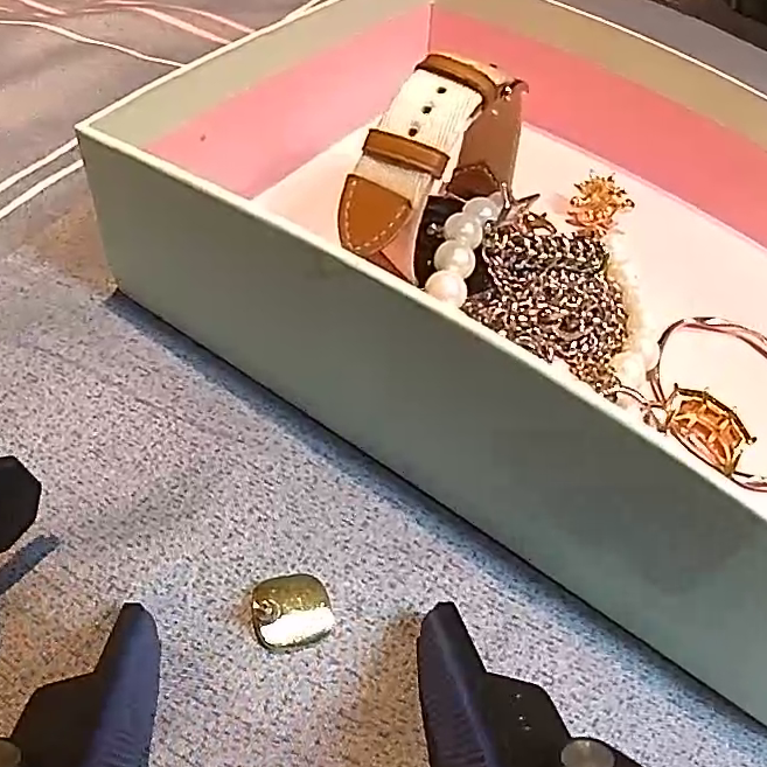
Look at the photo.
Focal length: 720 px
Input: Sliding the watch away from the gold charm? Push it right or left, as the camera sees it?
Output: right
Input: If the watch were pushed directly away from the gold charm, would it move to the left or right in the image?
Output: right
